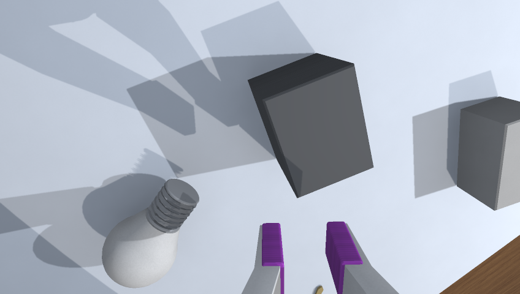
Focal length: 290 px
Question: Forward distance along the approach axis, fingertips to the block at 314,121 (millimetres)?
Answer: 24 millimetres

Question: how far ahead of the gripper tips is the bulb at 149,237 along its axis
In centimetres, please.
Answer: 3 centimetres

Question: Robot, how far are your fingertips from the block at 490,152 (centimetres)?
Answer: 17 centimetres

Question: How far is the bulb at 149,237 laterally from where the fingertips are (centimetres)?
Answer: left 9 centimetres

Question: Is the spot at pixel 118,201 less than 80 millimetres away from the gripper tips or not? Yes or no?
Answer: no

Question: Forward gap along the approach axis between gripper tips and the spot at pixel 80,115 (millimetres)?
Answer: 53 millimetres

